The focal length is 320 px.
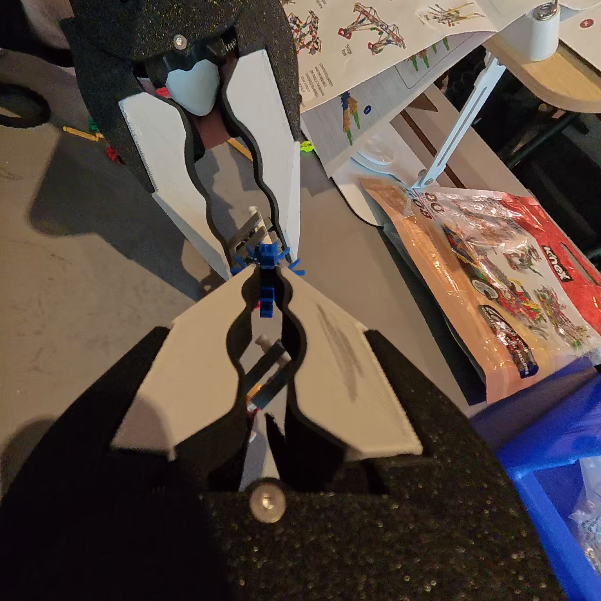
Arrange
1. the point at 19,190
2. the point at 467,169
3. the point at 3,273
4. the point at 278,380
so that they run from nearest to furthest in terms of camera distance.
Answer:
the point at 278,380 < the point at 3,273 < the point at 19,190 < the point at 467,169

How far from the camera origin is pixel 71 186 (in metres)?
0.216

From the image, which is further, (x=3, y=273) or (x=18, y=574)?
(x=3, y=273)

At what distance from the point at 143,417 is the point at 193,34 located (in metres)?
0.154

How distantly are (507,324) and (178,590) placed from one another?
1.121 feet

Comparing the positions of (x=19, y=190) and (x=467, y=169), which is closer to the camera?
(x=19, y=190)

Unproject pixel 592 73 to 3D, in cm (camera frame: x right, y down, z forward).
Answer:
(18.0, -14.1, 21.6)

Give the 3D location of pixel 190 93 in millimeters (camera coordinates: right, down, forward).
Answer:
(-58, -108, 160)

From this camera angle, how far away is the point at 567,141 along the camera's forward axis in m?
1.194

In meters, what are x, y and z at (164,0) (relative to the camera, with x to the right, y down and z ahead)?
(-0.057, -0.123, 0.125)

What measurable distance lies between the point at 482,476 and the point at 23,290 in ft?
0.749

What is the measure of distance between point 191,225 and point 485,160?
0.558 meters

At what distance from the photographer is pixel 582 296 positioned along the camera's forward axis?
42.4 cm

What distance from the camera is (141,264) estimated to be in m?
0.210

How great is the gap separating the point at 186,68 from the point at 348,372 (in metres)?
0.161

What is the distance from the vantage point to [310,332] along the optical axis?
0.312ft

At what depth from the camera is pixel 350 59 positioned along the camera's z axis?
0.723ft

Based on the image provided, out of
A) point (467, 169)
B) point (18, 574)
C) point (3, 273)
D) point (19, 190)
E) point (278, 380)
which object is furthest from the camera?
point (467, 169)

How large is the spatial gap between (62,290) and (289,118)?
0.539 feet

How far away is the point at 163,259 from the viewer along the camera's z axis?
8.62 inches

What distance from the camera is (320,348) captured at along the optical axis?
89 mm

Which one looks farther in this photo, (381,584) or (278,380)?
(278,380)

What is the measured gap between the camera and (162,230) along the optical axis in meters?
0.230
